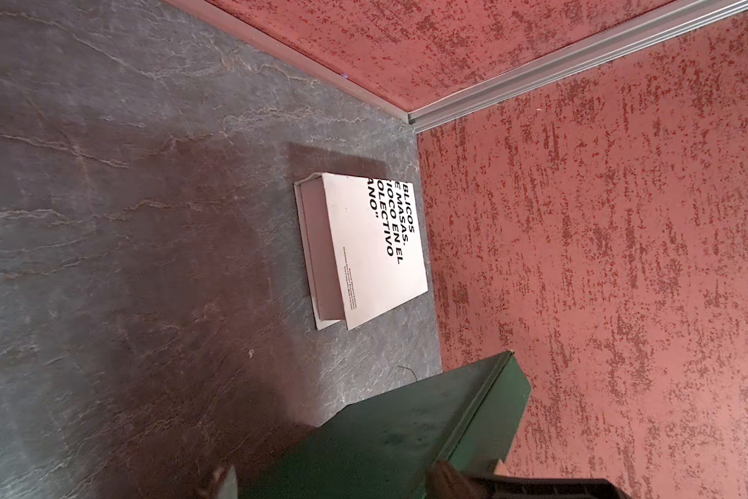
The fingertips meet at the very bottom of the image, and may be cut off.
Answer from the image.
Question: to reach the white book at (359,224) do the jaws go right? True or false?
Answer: true

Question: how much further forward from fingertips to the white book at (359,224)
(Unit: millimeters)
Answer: 322

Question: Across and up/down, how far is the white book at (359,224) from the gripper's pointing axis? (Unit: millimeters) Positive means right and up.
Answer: [34, -38]

